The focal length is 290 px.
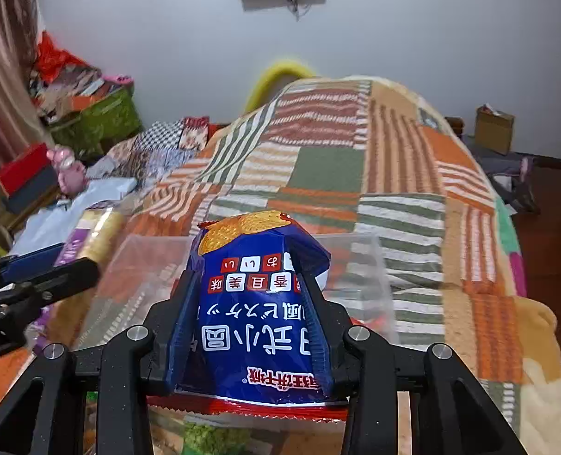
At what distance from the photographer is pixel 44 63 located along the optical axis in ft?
3.881

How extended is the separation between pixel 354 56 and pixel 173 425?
1.519 metres

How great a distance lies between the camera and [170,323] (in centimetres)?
8.2

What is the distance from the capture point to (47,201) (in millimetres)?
861

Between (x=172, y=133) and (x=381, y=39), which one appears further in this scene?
(x=381, y=39)

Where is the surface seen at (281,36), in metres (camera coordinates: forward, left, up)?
(1.203, -0.035, 0.954)

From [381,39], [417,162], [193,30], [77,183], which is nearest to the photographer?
[417,162]

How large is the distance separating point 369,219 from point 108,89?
1758mm

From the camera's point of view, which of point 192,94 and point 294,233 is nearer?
point 294,233

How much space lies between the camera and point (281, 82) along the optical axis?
4.483ft

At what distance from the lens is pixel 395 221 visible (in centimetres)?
34.1

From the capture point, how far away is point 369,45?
1.154 metres

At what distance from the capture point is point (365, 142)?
1.495 feet

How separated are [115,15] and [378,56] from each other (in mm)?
1535

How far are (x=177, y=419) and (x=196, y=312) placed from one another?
0.539 ft

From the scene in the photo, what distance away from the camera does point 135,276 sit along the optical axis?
0.299 m

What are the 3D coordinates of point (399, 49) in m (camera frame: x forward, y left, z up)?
(1.132, -0.627, 0.864)

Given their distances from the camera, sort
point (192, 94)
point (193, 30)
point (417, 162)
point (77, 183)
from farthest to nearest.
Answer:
point (192, 94) > point (193, 30) > point (77, 183) > point (417, 162)

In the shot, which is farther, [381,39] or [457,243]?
[381,39]

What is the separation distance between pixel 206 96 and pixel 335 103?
4.030 feet

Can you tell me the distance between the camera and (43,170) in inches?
33.39

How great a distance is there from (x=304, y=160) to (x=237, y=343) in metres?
0.392

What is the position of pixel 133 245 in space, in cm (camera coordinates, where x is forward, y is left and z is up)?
(27.8, 15.7, -2.1)
